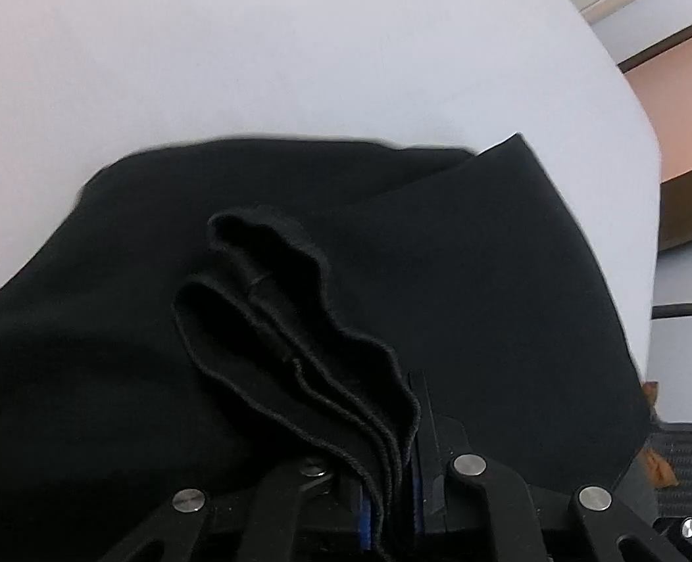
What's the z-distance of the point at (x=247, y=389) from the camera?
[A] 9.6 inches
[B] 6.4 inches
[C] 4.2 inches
[C]
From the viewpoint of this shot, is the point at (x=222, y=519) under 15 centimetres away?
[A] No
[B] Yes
[B]
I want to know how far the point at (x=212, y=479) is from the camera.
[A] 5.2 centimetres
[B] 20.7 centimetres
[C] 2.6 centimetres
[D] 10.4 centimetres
[D]
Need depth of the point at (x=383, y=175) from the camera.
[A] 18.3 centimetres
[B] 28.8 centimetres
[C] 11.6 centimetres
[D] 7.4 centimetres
[A]
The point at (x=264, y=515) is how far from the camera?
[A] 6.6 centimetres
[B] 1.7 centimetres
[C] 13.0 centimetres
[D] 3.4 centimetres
[A]
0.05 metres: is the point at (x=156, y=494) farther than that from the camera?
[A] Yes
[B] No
[A]
